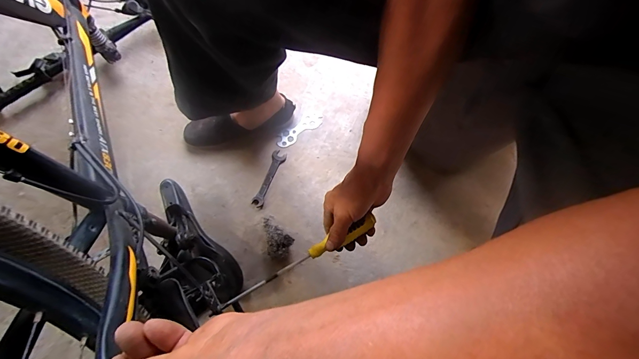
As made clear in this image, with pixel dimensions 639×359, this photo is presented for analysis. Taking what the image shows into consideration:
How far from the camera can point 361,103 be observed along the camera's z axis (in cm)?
74.9

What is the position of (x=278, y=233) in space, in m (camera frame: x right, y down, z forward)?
(-0.078, 0.102, 0.586)

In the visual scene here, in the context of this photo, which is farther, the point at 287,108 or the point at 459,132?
the point at 287,108

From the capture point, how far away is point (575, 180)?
0.620 feet

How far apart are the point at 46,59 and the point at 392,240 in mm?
910

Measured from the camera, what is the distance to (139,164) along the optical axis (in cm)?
69.6

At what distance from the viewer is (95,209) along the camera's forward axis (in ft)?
1.253

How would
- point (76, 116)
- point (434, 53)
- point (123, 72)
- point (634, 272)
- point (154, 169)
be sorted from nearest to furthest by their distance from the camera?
point (634, 272), point (434, 53), point (76, 116), point (154, 169), point (123, 72)

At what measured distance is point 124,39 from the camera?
0.825m

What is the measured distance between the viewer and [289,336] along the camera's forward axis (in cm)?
11.2

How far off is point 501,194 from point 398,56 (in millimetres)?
466

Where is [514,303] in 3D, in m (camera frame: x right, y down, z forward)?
(0.059, 0.037, 0.093)

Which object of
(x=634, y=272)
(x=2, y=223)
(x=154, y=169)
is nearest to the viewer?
(x=634, y=272)

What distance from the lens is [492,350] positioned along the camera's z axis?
8.8 centimetres

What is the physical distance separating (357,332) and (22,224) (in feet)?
0.892

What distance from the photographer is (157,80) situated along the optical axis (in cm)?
78.4

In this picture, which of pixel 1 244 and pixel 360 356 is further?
pixel 1 244

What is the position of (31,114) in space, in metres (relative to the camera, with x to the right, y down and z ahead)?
(-0.691, -0.157, 0.739)

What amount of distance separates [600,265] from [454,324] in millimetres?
46

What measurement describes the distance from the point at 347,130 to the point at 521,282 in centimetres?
64.0

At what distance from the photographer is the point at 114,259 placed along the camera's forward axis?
0.286 m

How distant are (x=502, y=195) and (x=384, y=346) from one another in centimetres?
64.6

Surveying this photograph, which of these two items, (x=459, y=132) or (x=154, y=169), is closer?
(x=459, y=132)
